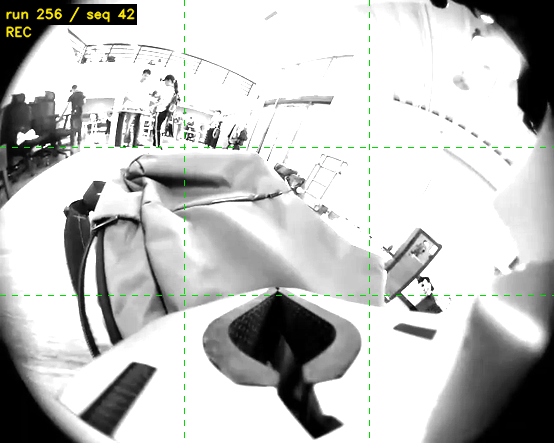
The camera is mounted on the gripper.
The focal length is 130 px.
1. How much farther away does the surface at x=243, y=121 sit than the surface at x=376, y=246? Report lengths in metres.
2.72 m.
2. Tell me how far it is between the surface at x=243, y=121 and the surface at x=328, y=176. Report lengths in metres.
4.53 m.
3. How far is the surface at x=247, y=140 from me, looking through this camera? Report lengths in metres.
4.76 m.
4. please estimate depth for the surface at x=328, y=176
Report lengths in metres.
2.38 m.
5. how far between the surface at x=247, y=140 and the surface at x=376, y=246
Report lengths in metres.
5.55 m.
